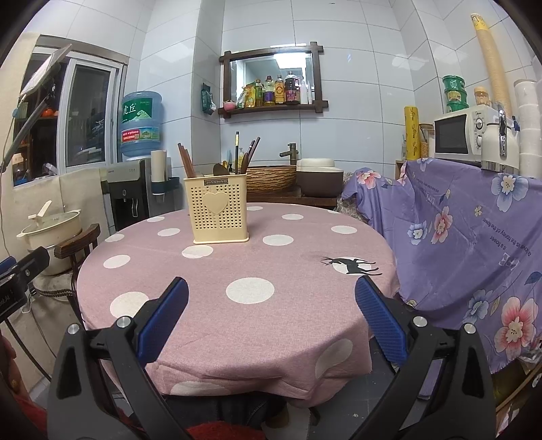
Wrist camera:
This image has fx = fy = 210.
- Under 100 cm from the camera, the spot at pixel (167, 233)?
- Yes.
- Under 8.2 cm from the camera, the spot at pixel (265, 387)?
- No.
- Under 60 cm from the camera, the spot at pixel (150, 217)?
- No.
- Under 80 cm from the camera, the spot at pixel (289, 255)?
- Yes.
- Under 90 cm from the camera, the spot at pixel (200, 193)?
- Yes.
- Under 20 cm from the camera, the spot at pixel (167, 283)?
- No.
